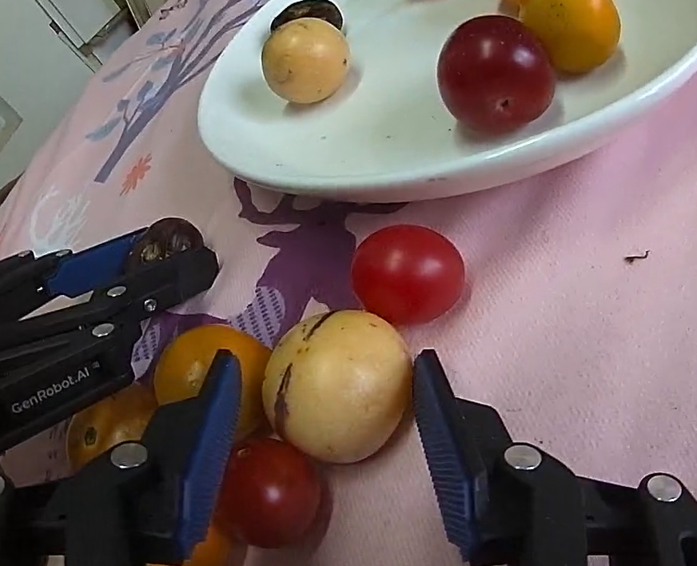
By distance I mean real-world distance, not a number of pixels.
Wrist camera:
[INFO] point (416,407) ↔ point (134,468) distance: 0.067m.
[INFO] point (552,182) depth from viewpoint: 0.146m.
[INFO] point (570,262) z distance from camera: 0.130m.
